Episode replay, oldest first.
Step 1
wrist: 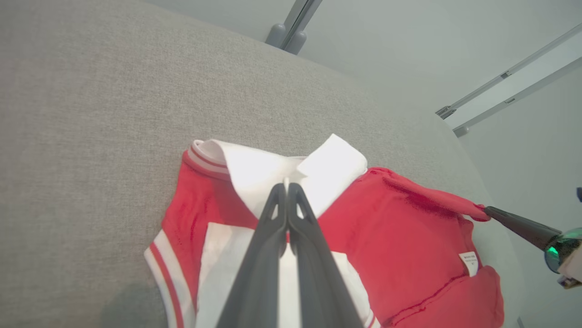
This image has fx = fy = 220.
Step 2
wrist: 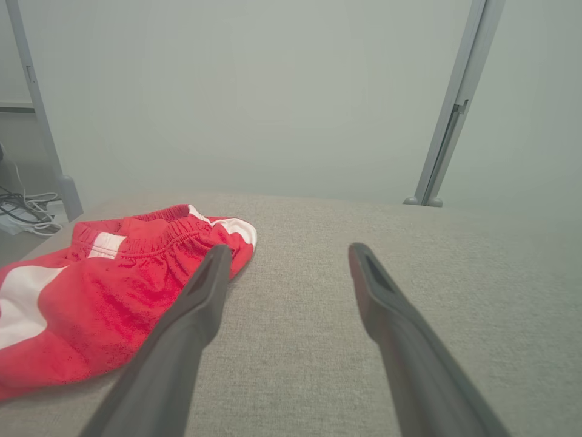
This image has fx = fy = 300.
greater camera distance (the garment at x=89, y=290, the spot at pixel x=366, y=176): The spot at pixel x=366, y=176
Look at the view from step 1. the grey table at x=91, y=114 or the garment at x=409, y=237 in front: The grey table
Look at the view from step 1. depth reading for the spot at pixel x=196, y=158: 16.6 cm
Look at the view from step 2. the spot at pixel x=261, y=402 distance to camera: 18.8 cm
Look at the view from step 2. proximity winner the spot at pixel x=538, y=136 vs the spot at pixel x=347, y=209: The spot at pixel x=347, y=209
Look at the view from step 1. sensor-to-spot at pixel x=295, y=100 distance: 27.6 cm
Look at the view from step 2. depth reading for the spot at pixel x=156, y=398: 5.8 cm
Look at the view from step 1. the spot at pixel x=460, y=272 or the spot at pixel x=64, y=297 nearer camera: The spot at pixel x=64, y=297
